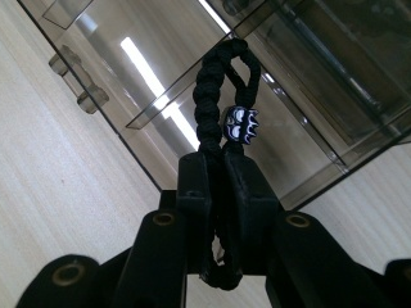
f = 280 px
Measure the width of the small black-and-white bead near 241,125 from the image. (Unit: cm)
1.1 cm
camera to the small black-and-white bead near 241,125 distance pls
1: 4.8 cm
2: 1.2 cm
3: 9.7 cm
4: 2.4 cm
3
